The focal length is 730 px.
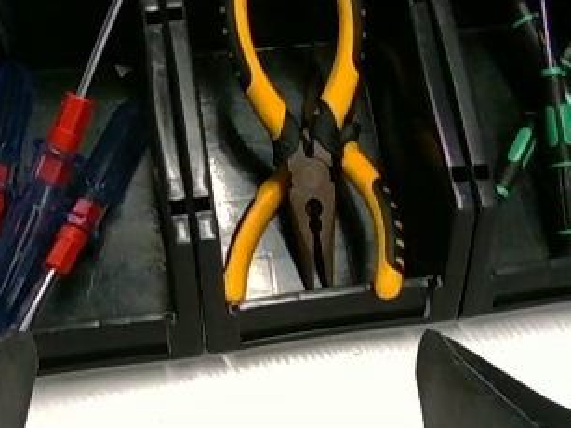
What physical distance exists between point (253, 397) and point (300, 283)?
0.06 m

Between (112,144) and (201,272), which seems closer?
(201,272)

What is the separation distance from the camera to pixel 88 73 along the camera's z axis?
1.076 ft

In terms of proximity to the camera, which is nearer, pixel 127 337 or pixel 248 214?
pixel 127 337

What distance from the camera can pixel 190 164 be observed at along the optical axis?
301mm

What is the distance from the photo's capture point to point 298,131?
0.35 metres

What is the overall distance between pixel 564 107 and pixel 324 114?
0.433ft

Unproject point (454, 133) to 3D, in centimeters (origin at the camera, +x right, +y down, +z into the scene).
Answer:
(7.3, -3.4, 32.2)

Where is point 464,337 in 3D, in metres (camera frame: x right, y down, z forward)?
(0.092, 0.064, 0.375)

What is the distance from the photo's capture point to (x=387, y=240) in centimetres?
32.6

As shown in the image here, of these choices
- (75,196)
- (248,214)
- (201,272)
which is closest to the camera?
(201,272)

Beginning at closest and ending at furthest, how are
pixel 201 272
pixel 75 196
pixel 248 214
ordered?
pixel 201 272 → pixel 75 196 → pixel 248 214

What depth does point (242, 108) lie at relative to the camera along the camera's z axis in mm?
401

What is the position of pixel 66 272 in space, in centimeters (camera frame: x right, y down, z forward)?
(-9.9, 2.6, 32.2)

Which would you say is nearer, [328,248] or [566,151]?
[328,248]

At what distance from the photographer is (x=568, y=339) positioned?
0.38m

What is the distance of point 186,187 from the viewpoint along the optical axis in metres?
0.30

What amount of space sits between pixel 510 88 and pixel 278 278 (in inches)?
6.89

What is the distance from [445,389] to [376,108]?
11.14 inches

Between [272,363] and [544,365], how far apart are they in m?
0.14

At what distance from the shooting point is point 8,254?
322 mm

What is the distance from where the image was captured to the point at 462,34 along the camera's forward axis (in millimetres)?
432

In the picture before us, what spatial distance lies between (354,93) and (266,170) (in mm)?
69
